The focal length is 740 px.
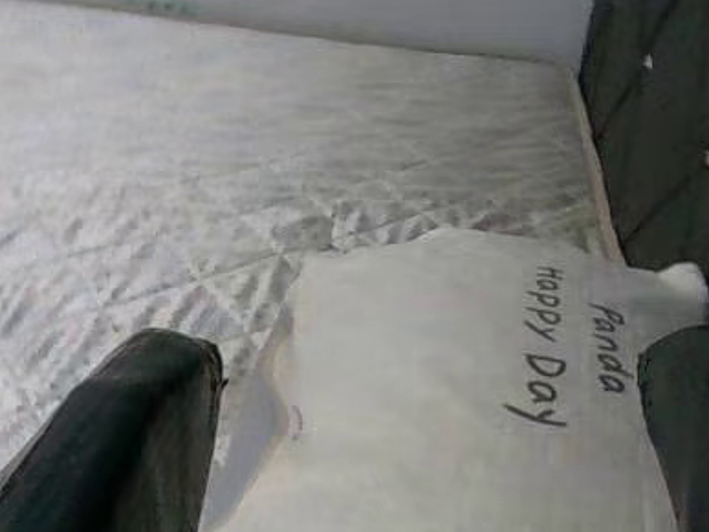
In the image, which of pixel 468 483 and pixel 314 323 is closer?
pixel 468 483

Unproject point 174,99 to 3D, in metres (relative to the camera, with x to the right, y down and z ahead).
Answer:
(-0.244, -0.224, 1.042)

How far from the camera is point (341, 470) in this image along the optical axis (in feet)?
1.130

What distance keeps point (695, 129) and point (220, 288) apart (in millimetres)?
443

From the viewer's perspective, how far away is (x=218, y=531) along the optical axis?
0.355m

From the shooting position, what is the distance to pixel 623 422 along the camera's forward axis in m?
0.374

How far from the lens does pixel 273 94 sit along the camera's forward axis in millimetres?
1077

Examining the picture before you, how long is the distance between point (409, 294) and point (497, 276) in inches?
2.63

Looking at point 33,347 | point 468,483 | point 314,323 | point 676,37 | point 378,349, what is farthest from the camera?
point 676,37

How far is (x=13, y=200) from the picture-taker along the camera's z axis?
812mm

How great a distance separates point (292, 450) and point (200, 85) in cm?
81.0

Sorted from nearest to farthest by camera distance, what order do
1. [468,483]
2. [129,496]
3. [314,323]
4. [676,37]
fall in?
[129,496], [468,483], [314,323], [676,37]

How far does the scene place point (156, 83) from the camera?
1.084m

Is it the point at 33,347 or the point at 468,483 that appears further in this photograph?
the point at 33,347

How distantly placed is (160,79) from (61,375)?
607 mm

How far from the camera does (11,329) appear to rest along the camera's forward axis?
64.8 centimetres

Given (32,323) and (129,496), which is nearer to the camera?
(129,496)

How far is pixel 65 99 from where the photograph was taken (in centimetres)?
102.2

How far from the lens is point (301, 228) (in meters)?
0.801

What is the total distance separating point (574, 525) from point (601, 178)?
67.2 centimetres

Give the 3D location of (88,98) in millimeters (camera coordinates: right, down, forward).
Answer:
(-357, -224, 1032)

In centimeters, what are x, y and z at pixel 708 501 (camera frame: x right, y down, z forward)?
(4.1, 2.7, 8.4)

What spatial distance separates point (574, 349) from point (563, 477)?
0.331 feet
